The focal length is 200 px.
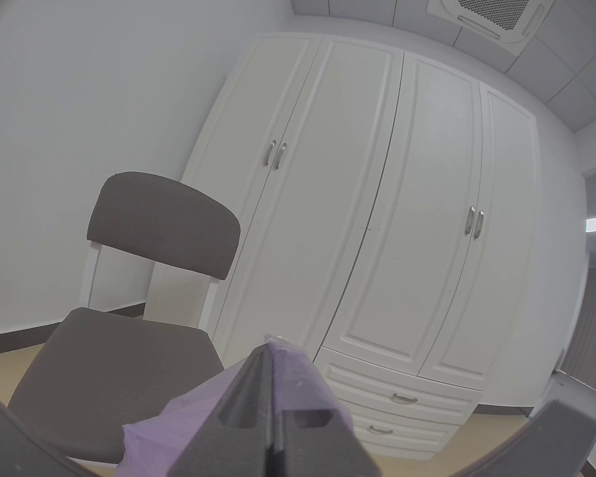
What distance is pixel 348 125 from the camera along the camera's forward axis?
0.723 m

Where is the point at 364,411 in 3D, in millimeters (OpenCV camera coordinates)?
(281, 667, 636)

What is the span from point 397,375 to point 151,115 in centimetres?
149.1

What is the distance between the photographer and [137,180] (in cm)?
38.5

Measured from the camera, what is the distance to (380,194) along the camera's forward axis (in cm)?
69.4

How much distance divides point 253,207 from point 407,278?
1.982 feet

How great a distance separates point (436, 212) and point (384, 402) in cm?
72.7

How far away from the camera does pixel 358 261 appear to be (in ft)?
2.263

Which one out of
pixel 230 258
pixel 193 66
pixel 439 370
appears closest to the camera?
pixel 230 258

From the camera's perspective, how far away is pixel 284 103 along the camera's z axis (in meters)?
0.763

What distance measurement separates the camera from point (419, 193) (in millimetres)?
677

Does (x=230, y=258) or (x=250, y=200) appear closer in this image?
(x=230, y=258)

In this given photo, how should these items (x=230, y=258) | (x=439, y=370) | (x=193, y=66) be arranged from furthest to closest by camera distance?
1. (x=193, y=66)
2. (x=439, y=370)
3. (x=230, y=258)

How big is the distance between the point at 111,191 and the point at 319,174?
640mm

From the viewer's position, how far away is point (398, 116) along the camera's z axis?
0.701m

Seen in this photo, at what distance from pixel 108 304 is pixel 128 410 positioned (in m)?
0.929

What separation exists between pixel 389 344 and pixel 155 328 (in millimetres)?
738

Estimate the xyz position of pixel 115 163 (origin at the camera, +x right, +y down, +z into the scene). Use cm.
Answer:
(-75.5, -32.5, 62.9)

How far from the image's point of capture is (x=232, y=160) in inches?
30.46

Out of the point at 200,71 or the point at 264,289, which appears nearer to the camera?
the point at 264,289

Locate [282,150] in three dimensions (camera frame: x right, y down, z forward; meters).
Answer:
(-0.055, -0.335, 0.747)

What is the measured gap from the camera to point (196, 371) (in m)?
0.339
